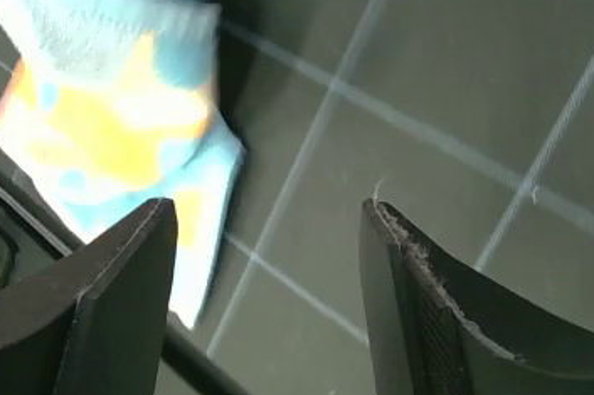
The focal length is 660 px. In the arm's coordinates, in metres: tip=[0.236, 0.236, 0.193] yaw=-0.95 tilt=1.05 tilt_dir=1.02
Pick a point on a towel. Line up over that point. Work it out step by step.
Towel: pixel (108, 116)
Spot straight below the gripper: (493, 195)
Error right in the picture ≈ -0.209 m
Error up in the picture ≈ 0.040 m
Picture right, in the arm's axes = (cos(yaw), sin(yaw)) = (cos(-0.95), sin(-0.95)) = (0.582, -0.813)
Picture up, in the arm's axes = (-sin(yaw), cos(yaw)) = (0.813, 0.582)
Move = error right · picture right + error up · picture up = -0.209 · (0.582, -0.813) + 0.040 · (0.813, 0.582) = (-0.089, 0.193) m
New position = tip + move = (0.236, 0.236) + (-0.089, 0.193) = (0.147, 0.429) m
Length of the move = √((-0.089)² + 0.193²) = 0.213 m
Already lined up (within 0.02 m)? 0.213 ≥ 0.02, so no
